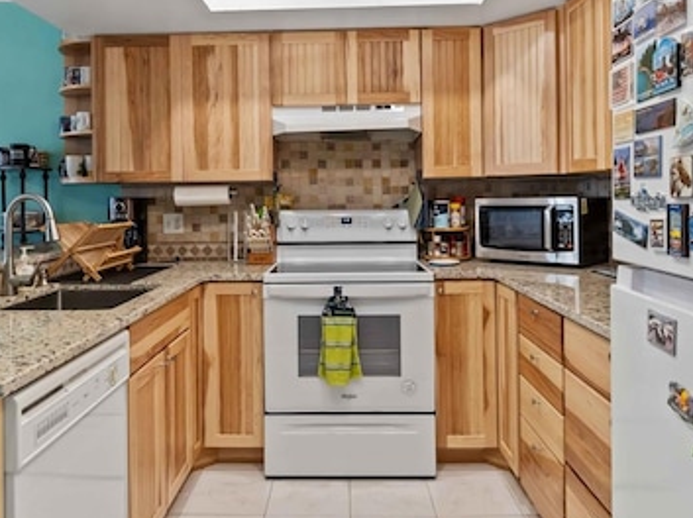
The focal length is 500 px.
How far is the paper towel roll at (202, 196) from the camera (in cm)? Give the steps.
Edge pixels: (172, 196), (231, 195)
True size ~ 32.8 cm
Apparent size = sqrt((231 - 172)**2 + (196 - 195)**2) = 59 px
Depth = focal length * true size / apparent size = 500 * 32.8 / 59 = 278.0 cm
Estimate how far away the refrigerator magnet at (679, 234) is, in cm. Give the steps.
Edge pixels: (678, 203), (677, 257)
True size ~ 9.1 cm
Apparent size = sqrt((678 - 677)**2 + (257 - 203)**2) = 54 px
Depth = focal length * true size / apparent size = 500 * 9.1 / 54 = 84.3 cm
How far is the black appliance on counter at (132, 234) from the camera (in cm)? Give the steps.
Edge pixels: (137, 198), (136, 263)
True size ~ 37.7 cm
Apparent size = sqrt((137 - 136)**2 + (263 - 198)**2) = 65 px
Depth = focal length * true size / apparent size = 500 * 37.7 / 65 = 290.0 cm
